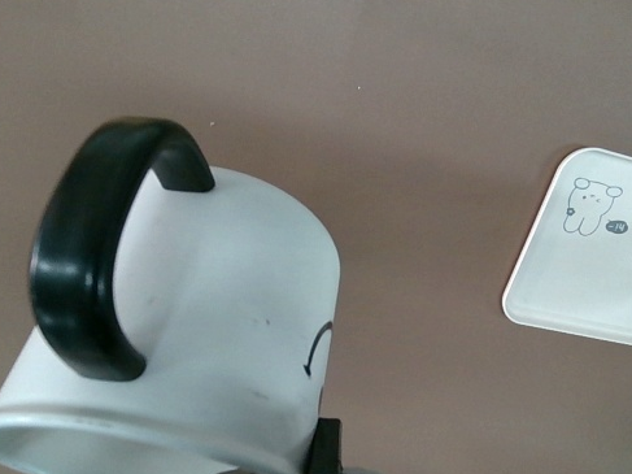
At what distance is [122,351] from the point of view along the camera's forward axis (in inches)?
4.17

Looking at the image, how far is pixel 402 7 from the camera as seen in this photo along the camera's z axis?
18.27 inches

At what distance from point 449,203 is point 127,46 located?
350 millimetres

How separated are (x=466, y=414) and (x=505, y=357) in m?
0.099

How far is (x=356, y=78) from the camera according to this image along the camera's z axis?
0.486 m

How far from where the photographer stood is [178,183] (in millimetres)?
144

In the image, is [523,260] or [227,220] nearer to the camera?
[227,220]

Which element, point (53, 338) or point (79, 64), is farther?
point (79, 64)

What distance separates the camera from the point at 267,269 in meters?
0.146

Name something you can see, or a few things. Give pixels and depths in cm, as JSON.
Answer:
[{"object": "cup", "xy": [179, 344], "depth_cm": 12.5}]

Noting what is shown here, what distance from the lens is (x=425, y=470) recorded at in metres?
0.692

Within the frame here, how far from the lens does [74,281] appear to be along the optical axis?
92 mm

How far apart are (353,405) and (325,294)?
520 mm

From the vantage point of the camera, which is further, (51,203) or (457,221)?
(457,221)

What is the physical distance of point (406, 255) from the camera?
56.0 cm

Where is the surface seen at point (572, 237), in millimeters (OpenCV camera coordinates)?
(293, 0, 559)

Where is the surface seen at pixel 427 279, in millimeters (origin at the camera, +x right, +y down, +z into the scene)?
(129, 50, 573)

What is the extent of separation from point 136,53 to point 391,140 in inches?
9.94
